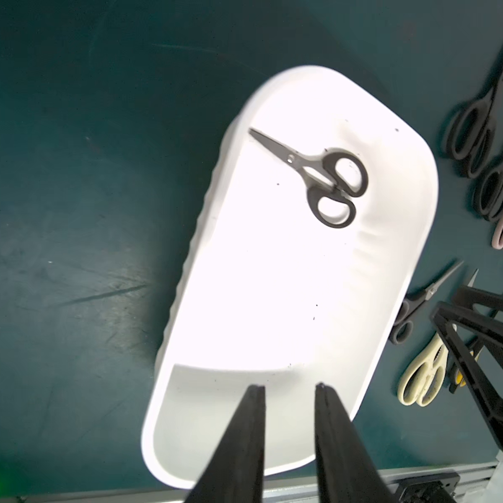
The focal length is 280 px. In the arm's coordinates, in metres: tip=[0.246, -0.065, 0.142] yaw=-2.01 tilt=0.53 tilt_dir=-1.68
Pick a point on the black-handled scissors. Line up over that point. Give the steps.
Black-handled scissors: pixel (316, 168)
Where the gripper would land: (205, 269)
Gap right in the image ≈ 0.088 m
Gap up in the image ≈ 0.064 m
Image right, in the arm's axes = (cos(yaw), sin(yaw)) = (cos(-2.01), sin(-2.01)) = (-0.425, -0.905)
Image up, in the arm's axes = (-sin(yaw), cos(yaw)) = (0.905, -0.425)
Move = gap right · image right + gap up · image up = 0.088 · (-0.425, -0.905) + 0.064 · (0.905, -0.425) = (0.021, -0.107) m
Goal = tip + move = (0.246, -0.065) + (0.021, -0.107) = (0.267, -0.172) m
Length of the move = √(0.021² + (-0.107)²) = 0.109 m
Already lined up (within 0.02 m)? 0.109 ≥ 0.02, so no
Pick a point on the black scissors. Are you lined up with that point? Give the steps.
Black scissors: pixel (470, 137)
Where the gripper would land: (205, 269)
Gap right in the image ≈ 0.280 m
Gap up in the image ≈ 0.088 m
Image right, in the arm's axes = (cos(yaw), sin(yaw)) = (cos(-2.01), sin(-2.01)) = (-0.425, -0.905)
Image up, in the arm's axes = (-sin(yaw), cos(yaw)) = (0.905, -0.425)
Move = gap right · image right + gap up · image up = 0.280 · (-0.425, -0.905) + 0.088 · (0.905, -0.425) = (-0.039, -0.291) m
Goal = tip + move = (0.246, -0.065) + (-0.039, -0.291) = (0.207, -0.356) m
Length of the move = √((-0.039)² + (-0.291)²) = 0.294 m
Lined up (within 0.02 m)? 0.294 ≥ 0.02, so no
